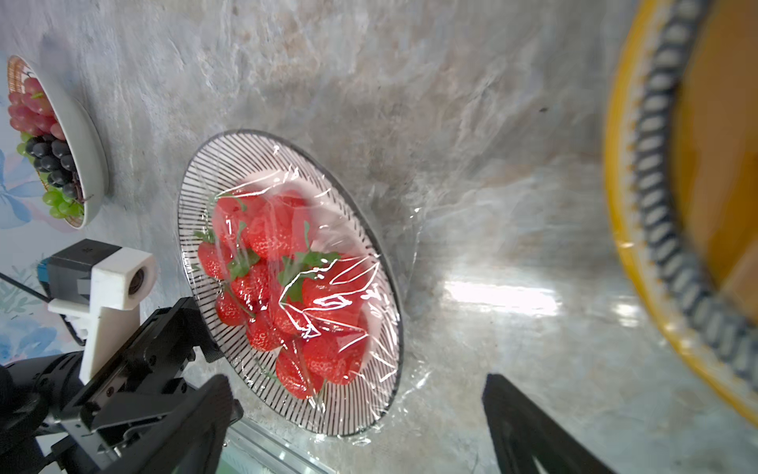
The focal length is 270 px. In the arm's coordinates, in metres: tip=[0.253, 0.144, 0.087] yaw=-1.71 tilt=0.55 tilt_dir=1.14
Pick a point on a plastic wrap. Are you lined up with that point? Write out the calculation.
Plastic wrap: pixel (288, 273)
Going straight down, the gripper lands at: (431, 289)
Offset right in the image: about -0.081 m
Offset up in the image: about 0.006 m
Image right, in the arm's axes = (cos(yaw), sin(yaw)) = (cos(-1.71), sin(-1.71)) = (-0.139, -0.990)
Image up, in the arm's axes = (-sin(yaw), cos(yaw)) = (0.990, -0.139)
Move = offset right * image right + offset up * image up = -0.081 * (-0.139, -0.990) + 0.006 * (0.990, -0.139) = (0.017, 0.079) m
New position = tip + move = (0.253, 0.144) + (0.017, 0.079) = (0.270, 0.223) m
Distance to move = sqrt(0.017^2 + 0.079^2) = 0.081 m
Lined up (within 0.02 m)? 0.081 >= 0.02, so no
